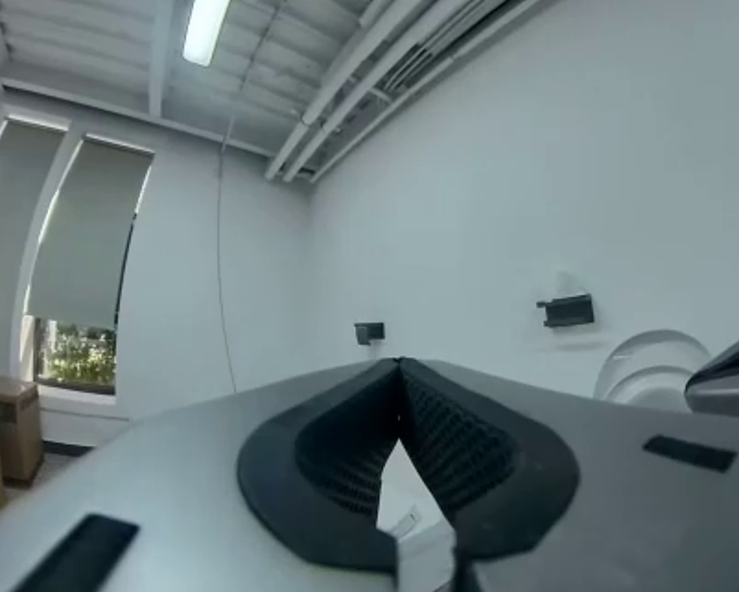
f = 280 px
(1) Depth to the point at column 579, row 264, please. In m, please.
Solution: Roughly 0.81 m.
(2) Which is closest to the camera between the point at column 246, row 259 and the point at column 255, row 50?
Solution: the point at column 255, row 50
(3) Is the distance from the camera to the point at column 168, row 63 greater than the distance to the point at column 511, row 270? Return a boolean.
Solution: True
(4) Distance of the point at column 168, row 63 relative to the point at column 579, row 264 (m)?
Solution: Just about 2.76 m.
